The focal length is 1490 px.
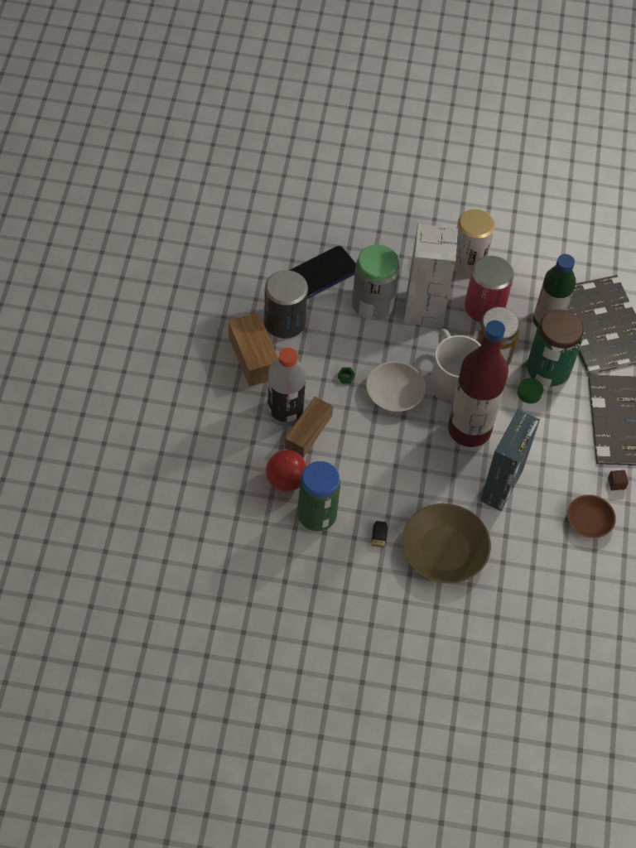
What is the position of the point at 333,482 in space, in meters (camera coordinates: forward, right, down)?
(2.353, 0.024, 0.092)

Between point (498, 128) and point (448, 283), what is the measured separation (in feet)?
1.687

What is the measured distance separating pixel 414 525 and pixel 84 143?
1016 mm

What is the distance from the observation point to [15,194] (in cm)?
278.9

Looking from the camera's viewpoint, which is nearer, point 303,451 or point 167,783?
point 167,783

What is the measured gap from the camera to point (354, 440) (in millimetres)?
2546

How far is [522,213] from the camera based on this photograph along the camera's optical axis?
2820 millimetres

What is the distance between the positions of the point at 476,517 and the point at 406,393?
0.896 ft

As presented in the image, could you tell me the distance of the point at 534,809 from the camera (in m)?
2.228

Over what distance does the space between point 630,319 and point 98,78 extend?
1.143m

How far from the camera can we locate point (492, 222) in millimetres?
2649

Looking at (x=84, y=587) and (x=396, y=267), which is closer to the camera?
(x=84, y=587)

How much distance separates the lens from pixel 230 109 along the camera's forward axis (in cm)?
292.2

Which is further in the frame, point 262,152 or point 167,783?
point 262,152

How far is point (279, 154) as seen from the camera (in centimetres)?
286.8

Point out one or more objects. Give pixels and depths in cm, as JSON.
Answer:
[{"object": "bowl", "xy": [591, 516], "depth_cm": 248.6}, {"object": "block", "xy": [618, 479], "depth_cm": 249.9}]

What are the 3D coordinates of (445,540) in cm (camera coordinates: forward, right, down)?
(245.0, 20.9, 19.1)

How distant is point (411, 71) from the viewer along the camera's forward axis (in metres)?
2.997
